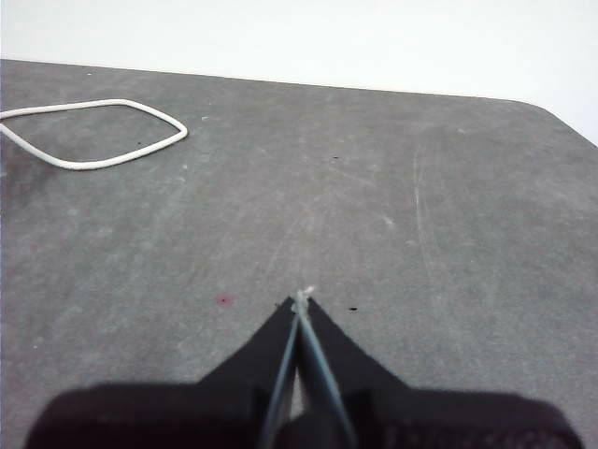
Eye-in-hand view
**what depth is the surface at (x=281, y=21) at
(a) 660 mm
(b) 1377 mm**
a

**How far is the surface at (x=391, y=126) from me, looking through this camera?
(a) 294 mm
(b) 829 mm
(c) 415 mm
(d) 587 mm**
d

**If you measured straight from the surface at (x=391, y=126) to the surface at (x=177, y=114) with a ruler, what would you get?
(a) 151 mm
(b) 289 mm
(c) 41 mm
(d) 79 mm**
b

